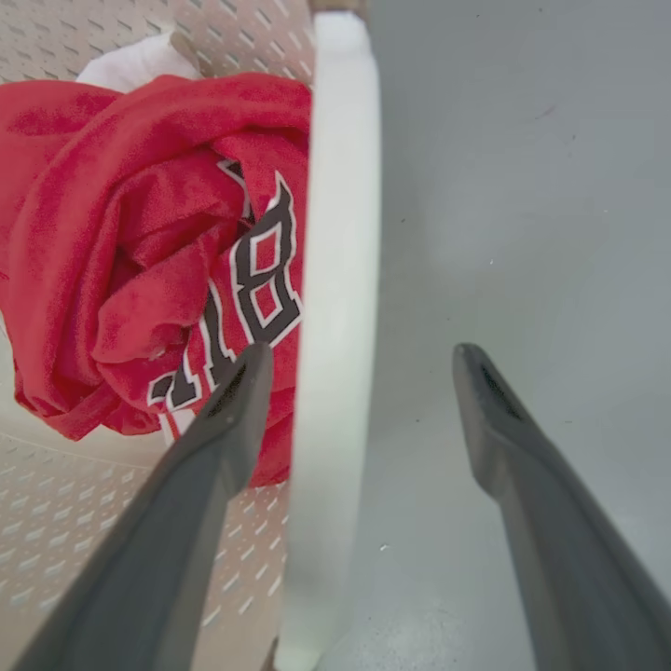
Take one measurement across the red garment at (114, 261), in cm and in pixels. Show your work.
Actual span ≈ 14.2 cm
Edges: (107, 425), (122, 94)
Span in pixels = √((122 − 107)² + (425 − 94)²) = 331 px
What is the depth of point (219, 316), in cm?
18.2
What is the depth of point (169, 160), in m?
0.175
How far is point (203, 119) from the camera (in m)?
0.171
